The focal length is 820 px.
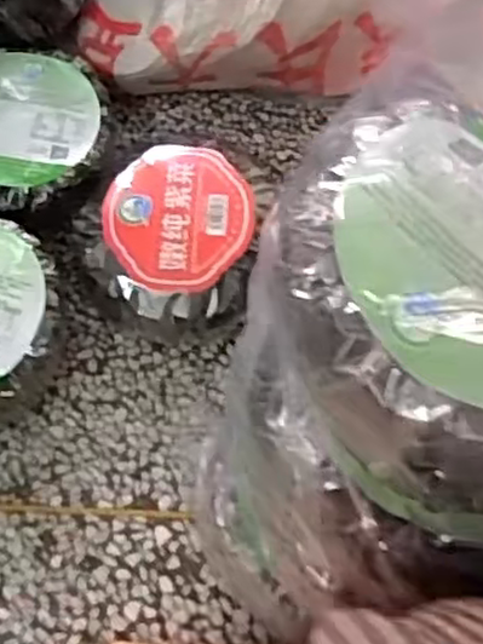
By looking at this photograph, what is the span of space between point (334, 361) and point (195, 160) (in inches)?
15.57

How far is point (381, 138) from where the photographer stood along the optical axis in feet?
1.301

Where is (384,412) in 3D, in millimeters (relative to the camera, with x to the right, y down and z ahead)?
(58, 34, 363)

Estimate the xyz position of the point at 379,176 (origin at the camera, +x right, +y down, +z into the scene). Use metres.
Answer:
(0.063, -0.068, 0.380)

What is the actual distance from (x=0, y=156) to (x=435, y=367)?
1.590 feet

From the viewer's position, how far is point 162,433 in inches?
28.40

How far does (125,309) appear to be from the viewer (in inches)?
27.57

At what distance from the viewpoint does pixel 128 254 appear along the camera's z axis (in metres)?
0.686

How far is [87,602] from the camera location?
0.668 m

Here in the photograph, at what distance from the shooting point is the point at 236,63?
0.784 meters

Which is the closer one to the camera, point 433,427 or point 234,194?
point 433,427

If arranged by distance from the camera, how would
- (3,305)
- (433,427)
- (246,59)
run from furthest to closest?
(246,59) → (3,305) → (433,427)

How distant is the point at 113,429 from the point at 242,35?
385mm

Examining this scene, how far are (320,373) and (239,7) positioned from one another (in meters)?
0.504

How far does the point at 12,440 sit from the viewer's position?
705 millimetres

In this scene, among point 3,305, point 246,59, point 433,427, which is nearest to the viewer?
point 433,427

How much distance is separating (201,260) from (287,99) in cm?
27.5

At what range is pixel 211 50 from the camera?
76.7 cm

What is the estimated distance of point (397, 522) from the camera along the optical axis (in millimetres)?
444

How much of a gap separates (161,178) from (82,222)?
0.080 m

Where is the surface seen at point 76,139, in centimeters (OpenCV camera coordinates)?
(-15.0, -16.5, 72.1)

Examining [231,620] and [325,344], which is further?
[231,620]
